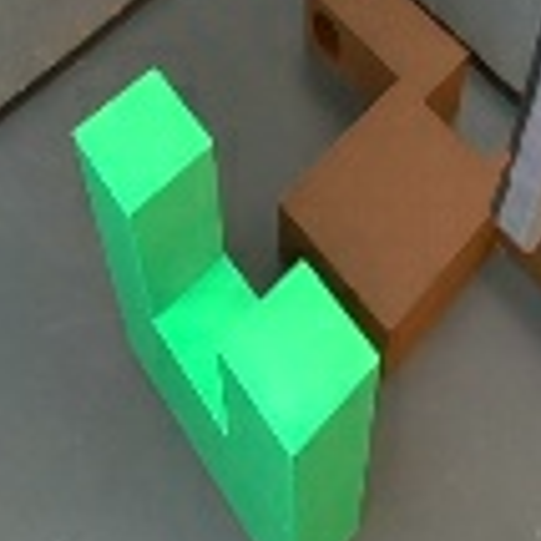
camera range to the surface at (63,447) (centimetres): 30.4
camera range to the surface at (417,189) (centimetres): 30.8
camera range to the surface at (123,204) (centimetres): 22.4
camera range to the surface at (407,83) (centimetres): 33.1
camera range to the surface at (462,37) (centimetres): 37.0
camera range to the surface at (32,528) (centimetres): 29.2
